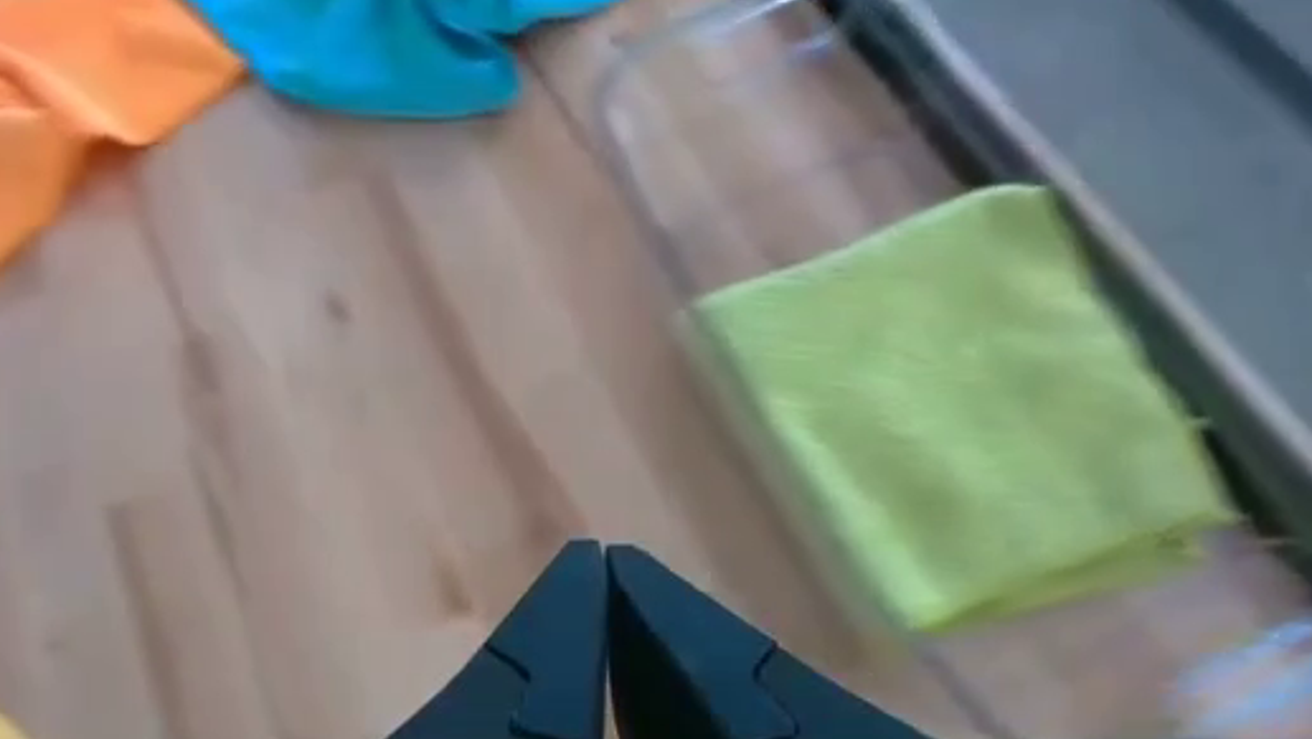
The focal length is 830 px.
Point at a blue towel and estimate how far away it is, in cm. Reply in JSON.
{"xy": [364, 46], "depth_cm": 41.5}
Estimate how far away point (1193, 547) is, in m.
0.30
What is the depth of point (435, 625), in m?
0.32
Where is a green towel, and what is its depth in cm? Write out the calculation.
Pixel: (980, 427)
Endpoints: (864, 242), (1080, 595)
Apparent size = sqrt((1080 - 864)^2 + (595 - 242)^2) = 414 px
Real size ≈ 15.3 cm
Distance from the camera = focal length * real size / apparent size = 830 * 15.3 / 414 = 30.7 cm
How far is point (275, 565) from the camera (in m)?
0.34
